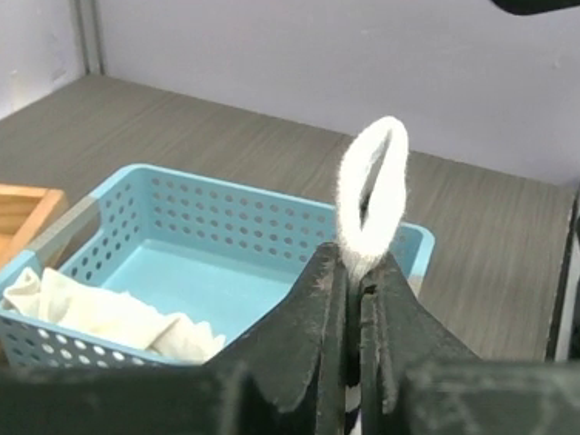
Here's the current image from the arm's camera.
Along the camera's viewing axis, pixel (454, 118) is 82 centimeters out.
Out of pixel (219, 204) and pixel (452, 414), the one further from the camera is pixel (219, 204).
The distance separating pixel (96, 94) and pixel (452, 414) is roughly 98 centimeters.
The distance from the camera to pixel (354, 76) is 85 centimeters.
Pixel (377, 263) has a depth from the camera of 13 centimeters.
